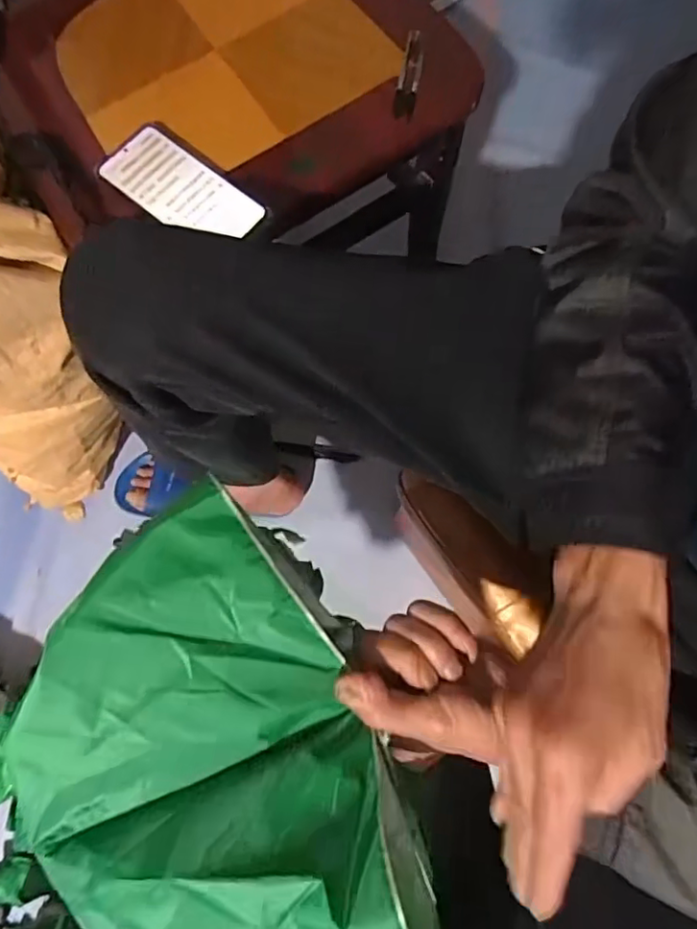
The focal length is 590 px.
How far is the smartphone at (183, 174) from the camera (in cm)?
54.2
